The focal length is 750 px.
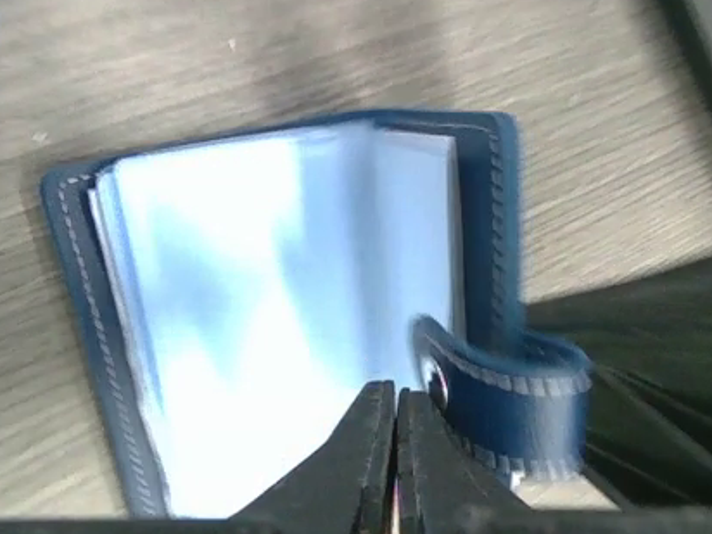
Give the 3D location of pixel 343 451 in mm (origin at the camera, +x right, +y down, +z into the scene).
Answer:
(-2, 26, 104)

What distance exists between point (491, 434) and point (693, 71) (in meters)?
0.187

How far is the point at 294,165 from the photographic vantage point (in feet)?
0.622

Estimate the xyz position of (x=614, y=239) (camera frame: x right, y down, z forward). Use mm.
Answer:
(91, -10, 258)

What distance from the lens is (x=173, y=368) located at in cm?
18.5

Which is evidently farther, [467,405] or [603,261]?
[603,261]

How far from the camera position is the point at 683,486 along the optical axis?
0.482 ft

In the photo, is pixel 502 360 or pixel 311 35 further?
pixel 311 35

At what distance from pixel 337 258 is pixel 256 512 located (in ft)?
0.394

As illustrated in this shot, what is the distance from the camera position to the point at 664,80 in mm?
256

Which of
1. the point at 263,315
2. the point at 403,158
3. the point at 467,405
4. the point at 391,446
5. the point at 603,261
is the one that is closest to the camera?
the point at 391,446

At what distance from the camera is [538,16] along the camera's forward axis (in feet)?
0.736

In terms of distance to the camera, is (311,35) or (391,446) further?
(311,35)

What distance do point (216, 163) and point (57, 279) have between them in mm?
45

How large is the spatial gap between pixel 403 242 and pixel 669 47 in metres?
0.138

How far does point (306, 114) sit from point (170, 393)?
78 millimetres

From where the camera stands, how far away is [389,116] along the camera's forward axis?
18.4 cm

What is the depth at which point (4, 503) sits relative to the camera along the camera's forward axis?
175 millimetres

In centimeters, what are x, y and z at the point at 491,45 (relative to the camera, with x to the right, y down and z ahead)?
(4.0, -6.4, 21.8)

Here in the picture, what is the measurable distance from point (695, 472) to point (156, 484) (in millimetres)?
127

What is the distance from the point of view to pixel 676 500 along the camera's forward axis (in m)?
0.148

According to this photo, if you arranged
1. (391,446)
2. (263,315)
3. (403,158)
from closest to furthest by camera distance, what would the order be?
(391,446)
(403,158)
(263,315)

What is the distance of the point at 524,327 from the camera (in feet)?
0.465
